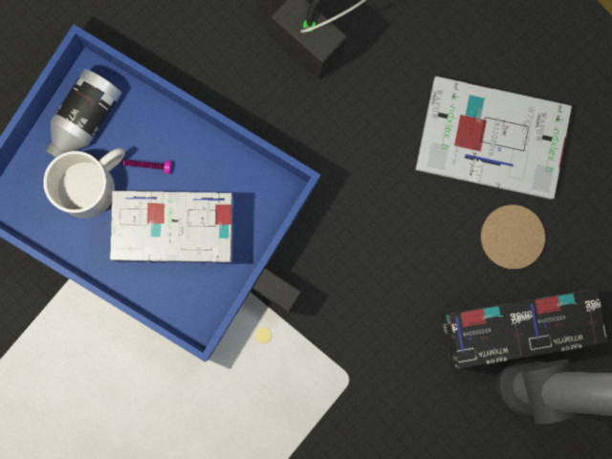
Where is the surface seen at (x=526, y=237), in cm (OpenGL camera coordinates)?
(31.9, -1.2, -149.0)

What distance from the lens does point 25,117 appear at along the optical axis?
1.425m

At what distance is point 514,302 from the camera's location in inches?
57.42

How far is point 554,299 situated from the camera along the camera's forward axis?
1.416 m

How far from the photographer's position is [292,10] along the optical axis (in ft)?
4.604

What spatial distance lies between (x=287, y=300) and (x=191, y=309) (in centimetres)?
15.2

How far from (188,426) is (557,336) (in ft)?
1.734

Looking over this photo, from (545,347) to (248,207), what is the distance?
46.0 centimetres

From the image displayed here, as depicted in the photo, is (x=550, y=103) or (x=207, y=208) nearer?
(x=207, y=208)

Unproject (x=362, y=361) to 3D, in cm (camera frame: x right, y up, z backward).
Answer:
(8.1, -18.9, -147.0)

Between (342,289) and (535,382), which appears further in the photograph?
(342,289)

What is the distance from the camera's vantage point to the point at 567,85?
151.5cm

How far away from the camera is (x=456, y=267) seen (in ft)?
4.877

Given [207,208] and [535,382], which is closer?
[535,382]

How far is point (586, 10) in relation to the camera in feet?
5.008

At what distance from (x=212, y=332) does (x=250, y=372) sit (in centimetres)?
7.8

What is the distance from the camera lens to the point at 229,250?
1.407 m
